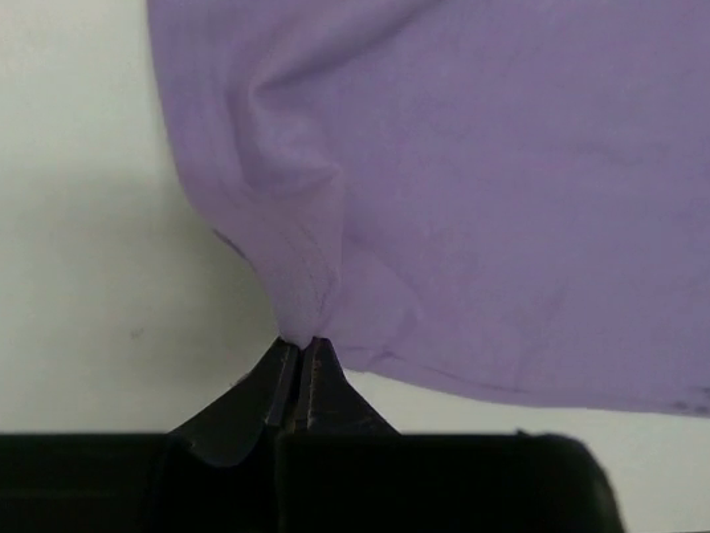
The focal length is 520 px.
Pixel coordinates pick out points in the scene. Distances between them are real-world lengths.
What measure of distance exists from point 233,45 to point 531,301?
0.162m

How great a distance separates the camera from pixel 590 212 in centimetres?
22.8

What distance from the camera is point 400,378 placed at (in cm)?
24.2

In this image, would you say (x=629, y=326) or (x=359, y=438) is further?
(x=629, y=326)

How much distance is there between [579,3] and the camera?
7.69 inches

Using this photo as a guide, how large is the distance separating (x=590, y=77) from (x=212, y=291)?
0.168 meters

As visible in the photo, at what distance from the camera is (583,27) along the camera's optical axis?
199 millimetres

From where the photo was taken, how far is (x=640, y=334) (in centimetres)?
25.7

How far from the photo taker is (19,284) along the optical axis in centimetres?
19.3

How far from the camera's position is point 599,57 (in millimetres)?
204

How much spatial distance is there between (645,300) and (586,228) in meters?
0.053

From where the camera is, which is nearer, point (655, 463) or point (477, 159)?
point (477, 159)

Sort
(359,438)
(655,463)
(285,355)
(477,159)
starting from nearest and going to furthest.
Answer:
(359,438) < (285,355) < (477,159) < (655,463)

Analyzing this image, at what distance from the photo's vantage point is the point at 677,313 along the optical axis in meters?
0.257

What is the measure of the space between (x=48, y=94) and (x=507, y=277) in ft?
0.629

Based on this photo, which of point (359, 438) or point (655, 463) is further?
point (655, 463)

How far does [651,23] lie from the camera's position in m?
0.203

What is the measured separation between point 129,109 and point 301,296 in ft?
0.305

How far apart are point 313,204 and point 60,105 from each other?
0.311 feet

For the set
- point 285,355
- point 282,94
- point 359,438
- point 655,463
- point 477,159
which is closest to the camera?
point 359,438

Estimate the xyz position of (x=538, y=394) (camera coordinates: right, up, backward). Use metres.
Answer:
(0.090, -0.063, -0.259)

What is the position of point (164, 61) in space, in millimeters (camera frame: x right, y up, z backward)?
(-65, 69, -175)

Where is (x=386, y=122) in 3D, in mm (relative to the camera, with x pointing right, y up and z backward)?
(11, 54, -198)
